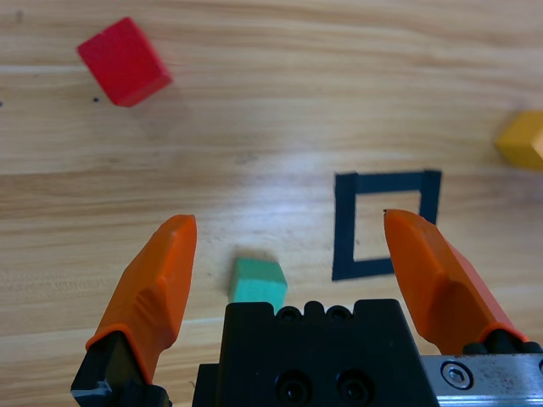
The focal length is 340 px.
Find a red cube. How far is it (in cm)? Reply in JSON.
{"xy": [123, 61], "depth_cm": 21.0}
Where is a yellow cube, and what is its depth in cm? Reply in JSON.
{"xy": [522, 139], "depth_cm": 27.9}
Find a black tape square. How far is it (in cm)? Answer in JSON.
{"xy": [387, 181], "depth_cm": 30.0}
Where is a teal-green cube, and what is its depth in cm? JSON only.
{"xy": [257, 281], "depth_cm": 26.1}
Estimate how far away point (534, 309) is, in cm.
36.1
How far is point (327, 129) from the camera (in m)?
0.28
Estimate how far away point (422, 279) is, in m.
0.11
